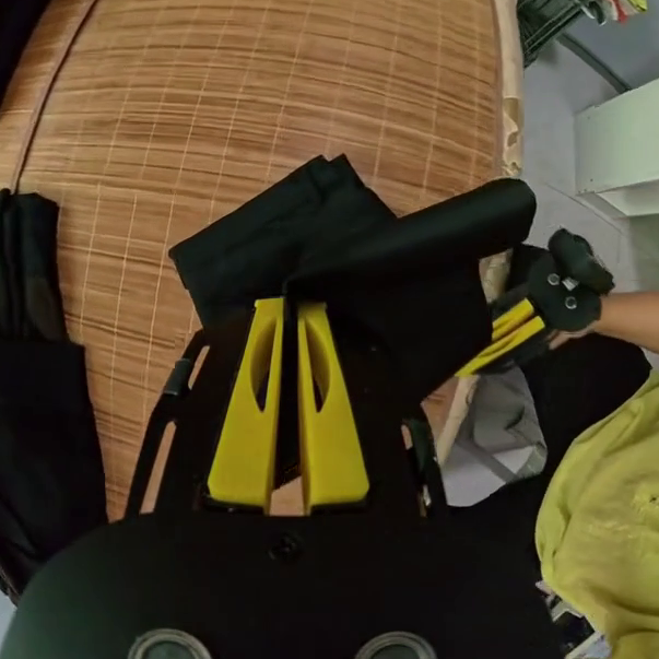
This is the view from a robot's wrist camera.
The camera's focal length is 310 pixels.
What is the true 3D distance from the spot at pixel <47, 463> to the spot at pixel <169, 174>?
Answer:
0.585 m
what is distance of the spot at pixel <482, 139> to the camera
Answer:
0.457 m
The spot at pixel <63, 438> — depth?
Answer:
0.428 m
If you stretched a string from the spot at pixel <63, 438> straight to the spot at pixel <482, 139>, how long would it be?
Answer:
0.954 m
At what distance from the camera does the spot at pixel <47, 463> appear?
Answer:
0.394 m
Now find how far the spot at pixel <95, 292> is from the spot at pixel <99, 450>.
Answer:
0.323 m
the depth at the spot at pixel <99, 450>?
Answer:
0.483 m
